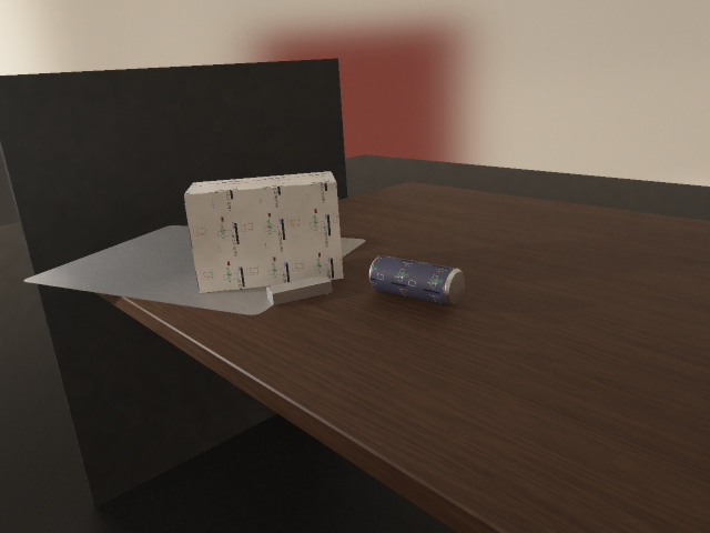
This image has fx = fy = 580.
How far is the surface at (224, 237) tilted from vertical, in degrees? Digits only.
0

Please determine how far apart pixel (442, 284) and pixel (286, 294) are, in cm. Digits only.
23

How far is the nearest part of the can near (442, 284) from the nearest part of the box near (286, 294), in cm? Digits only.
6

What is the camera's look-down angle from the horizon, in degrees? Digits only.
19

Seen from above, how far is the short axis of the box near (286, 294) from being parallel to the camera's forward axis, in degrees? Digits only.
25

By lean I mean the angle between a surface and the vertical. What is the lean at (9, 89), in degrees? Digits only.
0

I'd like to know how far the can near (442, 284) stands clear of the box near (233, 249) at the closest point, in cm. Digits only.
7

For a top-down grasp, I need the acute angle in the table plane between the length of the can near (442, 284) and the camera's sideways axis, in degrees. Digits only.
38

